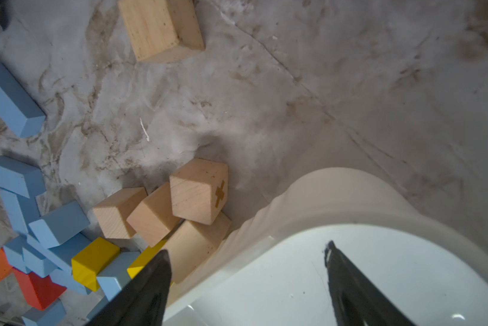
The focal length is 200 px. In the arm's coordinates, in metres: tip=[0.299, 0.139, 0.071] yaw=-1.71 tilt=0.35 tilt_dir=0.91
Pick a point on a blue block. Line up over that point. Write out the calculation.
Blue block: pixel (18, 177)
Spot straight below the gripper: (274, 198)
Gap right in the image ~ -0.263 m
Gap up in the image ~ -0.014 m, after correcting for the viewing angle (in raw pixels, the point is above the landing spot)
Image right, in the arm's axes = (cos(yaw), sin(yaw)) = (cos(-1.71), sin(-1.71)) = (-0.139, -0.990)
Image up, in the arm's axes = (-sin(yaw), cos(yaw)) = (0.990, -0.139)
Move = gap right * image right + gap up * image up = -0.263 * (-0.139, -0.990) + (-0.014) * (0.990, -0.139) = (0.023, 0.262) m
Target = tip + move = (0.299, 0.139) + (0.023, 0.262) = (0.322, 0.401) m
Length of the move = sqrt(0.023**2 + 0.262**2) = 0.263 m
Lined up before moving (within 0.02 m)? 0.263 >= 0.02, so no
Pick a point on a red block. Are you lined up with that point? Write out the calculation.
Red block: pixel (40, 291)
Spot straight below the gripper: (274, 198)
Gap right in the image ~ -0.287 m
Gap up in the image ~ -0.161 m
Image right, in the arm's axes = (cos(yaw), sin(yaw)) = (cos(-1.71), sin(-1.71)) = (-0.139, -0.990)
Image up, in the arm's axes = (-sin(yaw), cos(yaw)) = (0.990, -0.139)
Move = gap right * image right + gap up * image up = -0.287 * (-0.139, -0.990) + (-0.161) * (0.990, -0.139) = (-0.119, 0.307) m
Target = tip + move = (0.299, 0.139) + (-0.119, 0.307) = (0.180, 0.446) m
Length of the move = sqrt((-0.119)**2 + 0.307**2) = 0.329 m
Lined up (within 0.02 m)? 0.329 >= 0.02, so no
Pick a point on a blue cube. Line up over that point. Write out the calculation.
Blue cube: pixel (66, 220)
Spot straight below the gripper: (274, 198)
Gap right in the image ~ -0.209 m
Gap up in the image ~ -0.051 m
Image right, in the arm's axes = (cos(yaw), sin(yaw)) = (cos(-1.71), sin(-1.71)) = (-0.139, -0.990)
Image up, in the arm's axes = (-sin(yaw), cos(yaw)) = (0.990, -0.139)
Move = gap right * image right + gap up * image up = -0.209 * (-0.139, -0.990) + (-0.051) * (0.990, -0.139) = (-0.021, 0.214) m
Target = tip + move = (0.299, 0.139) + (-0.021, 0.214) = (0.278, 0.353) m
Length of the move = sqrt((-0.021)**2 + 0.214**2) = 0.215 m
Lined up before moving (within 0.02 m)? 0.215 >= 0.02, so no
